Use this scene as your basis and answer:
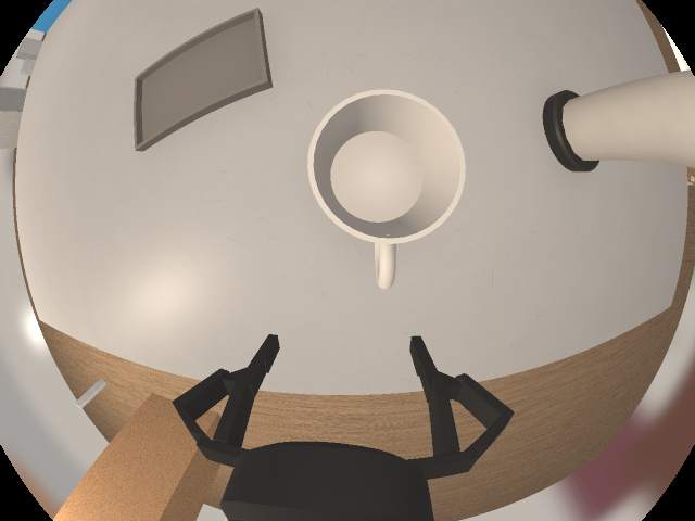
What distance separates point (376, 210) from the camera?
0.193m

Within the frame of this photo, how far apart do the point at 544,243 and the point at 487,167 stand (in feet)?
0.341

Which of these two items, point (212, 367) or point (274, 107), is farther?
point (212, 367)

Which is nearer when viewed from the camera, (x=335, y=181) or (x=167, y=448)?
(x=335, y=181)

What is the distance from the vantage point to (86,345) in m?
1.174

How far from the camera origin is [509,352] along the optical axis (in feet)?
0.752

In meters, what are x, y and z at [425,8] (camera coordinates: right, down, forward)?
(0.076, -0.248, 0.139)

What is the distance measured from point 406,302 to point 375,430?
1264 mm

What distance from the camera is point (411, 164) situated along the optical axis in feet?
0.596

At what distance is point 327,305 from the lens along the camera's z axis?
0.221m

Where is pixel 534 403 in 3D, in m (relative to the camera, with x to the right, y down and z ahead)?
(1.211, 0.923, 1.059)

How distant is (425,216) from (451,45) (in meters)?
0.182

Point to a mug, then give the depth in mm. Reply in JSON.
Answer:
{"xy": [386, 170], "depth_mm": 184}

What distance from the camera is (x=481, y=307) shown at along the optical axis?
21.5 centimetres

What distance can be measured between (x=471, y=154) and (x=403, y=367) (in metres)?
0.218

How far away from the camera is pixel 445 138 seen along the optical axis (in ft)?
0.378

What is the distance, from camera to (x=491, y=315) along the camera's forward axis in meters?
0.217

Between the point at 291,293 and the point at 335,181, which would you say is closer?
the point at 335,181

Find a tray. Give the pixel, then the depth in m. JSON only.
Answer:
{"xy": [201, 77], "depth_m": 0.164}
